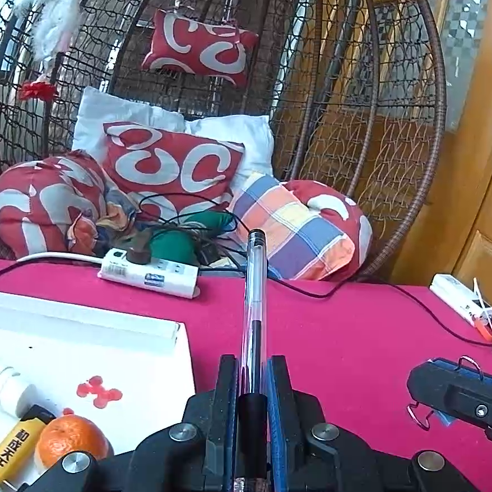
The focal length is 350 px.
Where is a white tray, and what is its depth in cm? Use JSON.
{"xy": [57, 310], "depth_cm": 29.3}
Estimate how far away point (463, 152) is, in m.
0.642
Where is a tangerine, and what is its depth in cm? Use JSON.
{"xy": [69, 439], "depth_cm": 15.2}
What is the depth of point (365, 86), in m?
0.793
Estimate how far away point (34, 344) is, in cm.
28.4
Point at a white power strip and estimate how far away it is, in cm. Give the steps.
Pixel: (147, 274)
Edges: (101, 261), (197, 284)
Apparent size = √((197 − 101)² + (284 − 261)²) = 99 px
Real size ≈ 12.5 cm
Depth = focal length × real size / apparent size = 350 × 12.5 / 99 = 44.2 cm
